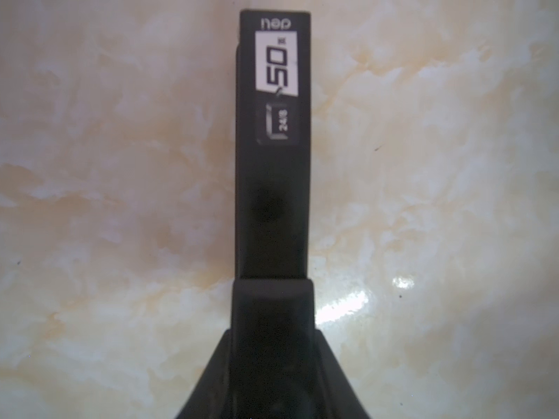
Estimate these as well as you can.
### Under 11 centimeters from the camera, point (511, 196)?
no

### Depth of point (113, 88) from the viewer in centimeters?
Maybe 10.5 centimeters.

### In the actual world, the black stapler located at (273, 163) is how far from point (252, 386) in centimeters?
Approximately 6.3 centimeters.

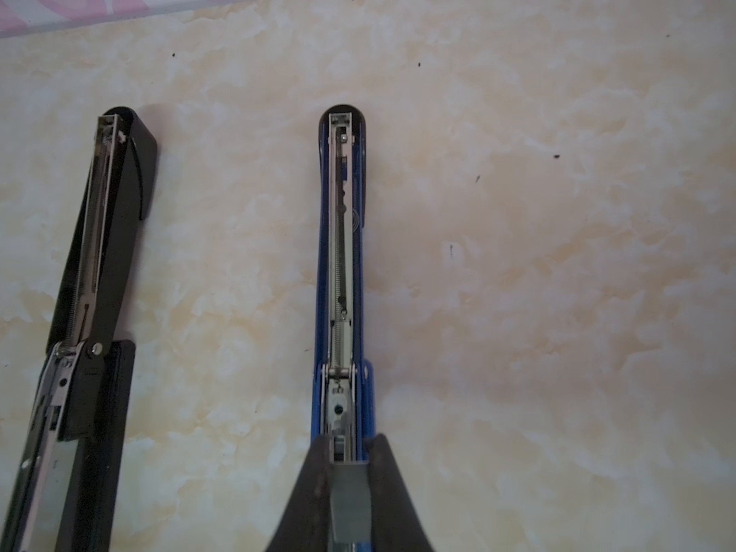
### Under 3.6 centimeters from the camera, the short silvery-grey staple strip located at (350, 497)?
no

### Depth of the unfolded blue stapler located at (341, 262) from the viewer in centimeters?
Maybe 15.8 centimeters.

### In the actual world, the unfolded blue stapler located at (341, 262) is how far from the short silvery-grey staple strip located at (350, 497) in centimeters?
Approximately 9.7 centimeters.

